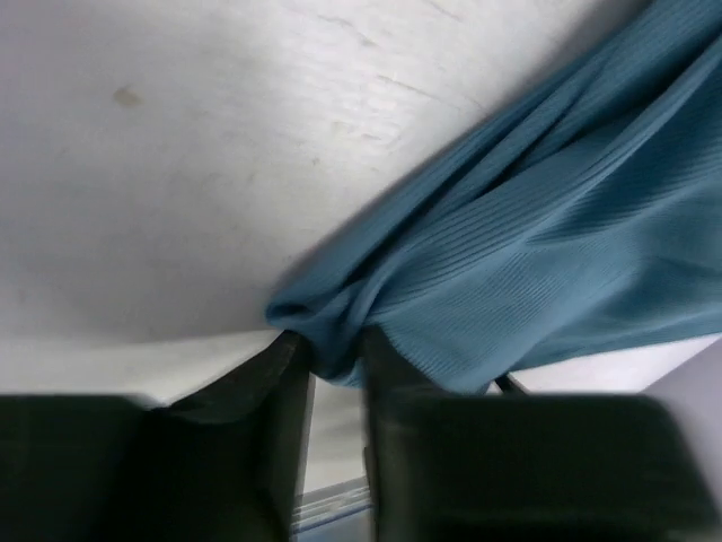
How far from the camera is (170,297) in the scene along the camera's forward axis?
116 millimetres

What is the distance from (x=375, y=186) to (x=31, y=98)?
0.241 ft

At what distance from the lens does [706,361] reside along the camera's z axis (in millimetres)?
651

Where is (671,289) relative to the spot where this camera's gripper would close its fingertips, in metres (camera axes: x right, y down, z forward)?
(0.134, -0.011, 0.027)

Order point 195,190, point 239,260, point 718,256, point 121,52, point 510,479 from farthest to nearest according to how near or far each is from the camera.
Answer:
point 718,256
point 239,260
point 195,190
point 121,52
point 510,479

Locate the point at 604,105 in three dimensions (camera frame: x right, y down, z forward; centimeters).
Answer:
(6.5, -4.4, 11.3)

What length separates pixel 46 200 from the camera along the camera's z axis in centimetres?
8.4

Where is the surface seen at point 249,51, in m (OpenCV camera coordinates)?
(-0.018, -0.040, 0.078)

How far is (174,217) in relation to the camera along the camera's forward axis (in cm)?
9.8

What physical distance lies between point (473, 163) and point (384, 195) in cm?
2.6

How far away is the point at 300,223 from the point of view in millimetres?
115

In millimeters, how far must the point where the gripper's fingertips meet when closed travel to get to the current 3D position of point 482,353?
65

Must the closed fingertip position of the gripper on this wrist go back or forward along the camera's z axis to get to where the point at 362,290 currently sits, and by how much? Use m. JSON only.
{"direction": "back", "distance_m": 0.021}

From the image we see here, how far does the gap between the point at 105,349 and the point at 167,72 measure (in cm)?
8.0

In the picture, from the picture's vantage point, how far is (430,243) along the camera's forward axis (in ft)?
0.407

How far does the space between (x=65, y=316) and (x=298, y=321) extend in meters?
0.059

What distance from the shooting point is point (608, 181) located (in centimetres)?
13.0

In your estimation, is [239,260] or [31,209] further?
[239,260]

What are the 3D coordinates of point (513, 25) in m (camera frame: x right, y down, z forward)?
(0.035, -0.055, 0.096)

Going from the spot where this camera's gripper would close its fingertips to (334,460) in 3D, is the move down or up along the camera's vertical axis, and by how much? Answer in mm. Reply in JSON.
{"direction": "down", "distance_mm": 102}

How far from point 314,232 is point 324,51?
0.047m

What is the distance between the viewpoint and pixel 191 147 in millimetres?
87

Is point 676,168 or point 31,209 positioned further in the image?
point 676,168

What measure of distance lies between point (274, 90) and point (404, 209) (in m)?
0.048

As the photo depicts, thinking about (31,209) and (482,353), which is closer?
(31,209)

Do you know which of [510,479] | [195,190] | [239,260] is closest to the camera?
[510,479]

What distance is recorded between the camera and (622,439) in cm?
3.3
